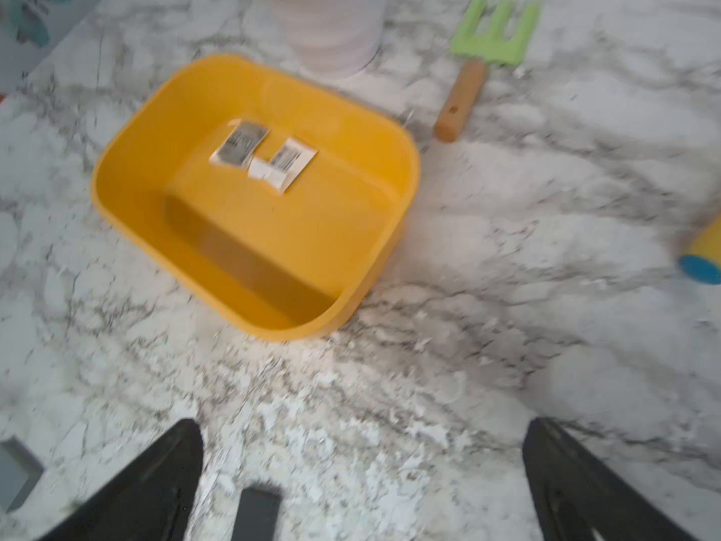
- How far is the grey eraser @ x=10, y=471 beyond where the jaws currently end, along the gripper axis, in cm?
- It's 9.0 cm.
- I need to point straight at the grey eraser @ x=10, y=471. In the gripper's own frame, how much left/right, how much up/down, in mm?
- In the tool frame, pointing the fingers straight at the grey eraser @ x=10, y=471 calls for a shift of 255 mm to the left and 161 mm down.
